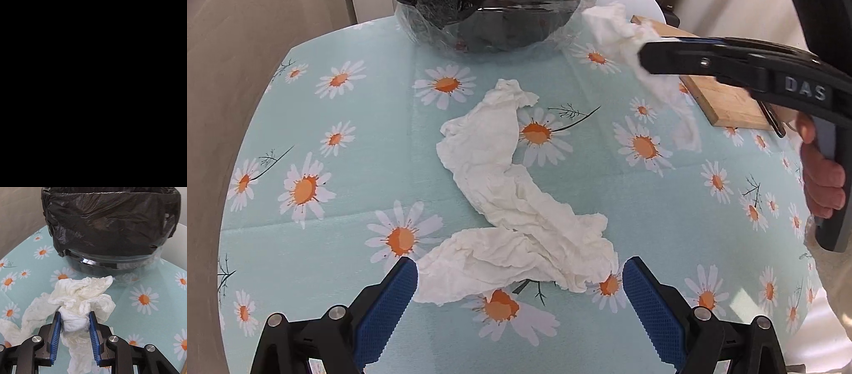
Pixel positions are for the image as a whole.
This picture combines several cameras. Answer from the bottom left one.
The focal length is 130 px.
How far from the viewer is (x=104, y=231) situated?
0.407 feet

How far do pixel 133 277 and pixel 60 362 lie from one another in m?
0.205

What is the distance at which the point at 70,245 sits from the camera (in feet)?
0.519

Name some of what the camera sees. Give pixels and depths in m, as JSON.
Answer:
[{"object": "crumpled white tissue", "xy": [83, 295], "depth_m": 0.131}, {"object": "black bag", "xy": [112, 216], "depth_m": 0.115}]

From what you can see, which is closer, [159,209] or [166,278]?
[159,209]

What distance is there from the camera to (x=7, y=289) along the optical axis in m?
0.268

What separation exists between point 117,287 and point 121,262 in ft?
0.268

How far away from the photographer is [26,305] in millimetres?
237

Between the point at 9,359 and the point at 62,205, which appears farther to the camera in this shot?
the point at 62,205

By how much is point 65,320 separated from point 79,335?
24 millimetres

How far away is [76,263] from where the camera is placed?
0.763 feet

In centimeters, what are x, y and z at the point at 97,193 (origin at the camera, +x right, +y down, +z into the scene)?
(0.8, -8.7, 10.5)

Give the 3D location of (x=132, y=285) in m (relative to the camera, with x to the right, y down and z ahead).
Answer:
(0.084, 0.010, 0.258)

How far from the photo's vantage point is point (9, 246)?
545 millimetres

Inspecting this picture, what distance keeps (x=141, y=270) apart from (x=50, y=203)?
0.196 m

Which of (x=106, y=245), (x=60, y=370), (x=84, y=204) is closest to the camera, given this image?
(x=84, y=204)

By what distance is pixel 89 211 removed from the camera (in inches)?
4.49

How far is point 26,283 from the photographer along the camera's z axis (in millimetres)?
276
